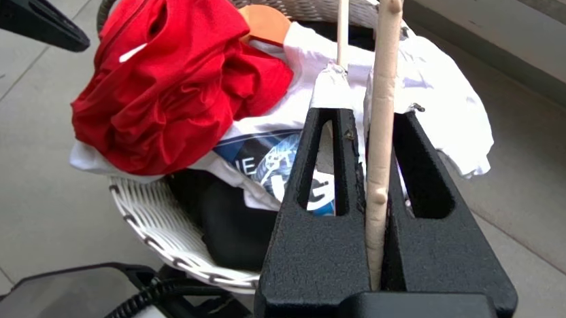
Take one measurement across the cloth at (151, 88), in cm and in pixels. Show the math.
True size ≈ 20.7 cm
Edge pixels: (87, 144), (238, 13)
Size in the image = sqrt((238 - 87)^2 + (144 - 13)^2) = 200 px
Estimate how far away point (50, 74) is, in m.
0.957
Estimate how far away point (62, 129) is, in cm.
90.9
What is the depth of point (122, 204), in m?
0.478
